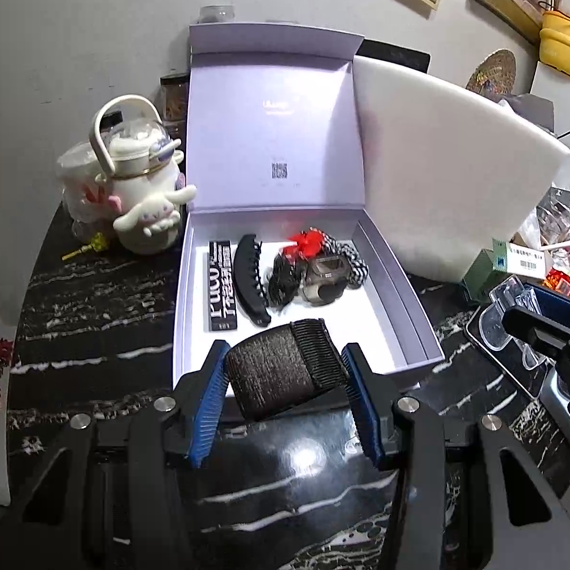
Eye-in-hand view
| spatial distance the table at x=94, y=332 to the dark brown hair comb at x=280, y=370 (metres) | 0.273 |
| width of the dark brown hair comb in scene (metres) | 0.037 |
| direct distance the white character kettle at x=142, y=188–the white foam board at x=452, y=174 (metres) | 0.340 |
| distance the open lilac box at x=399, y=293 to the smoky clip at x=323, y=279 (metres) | 0.085 |
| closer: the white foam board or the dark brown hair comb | dark brown hair comb |
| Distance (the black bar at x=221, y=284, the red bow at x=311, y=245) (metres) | 0.112 |
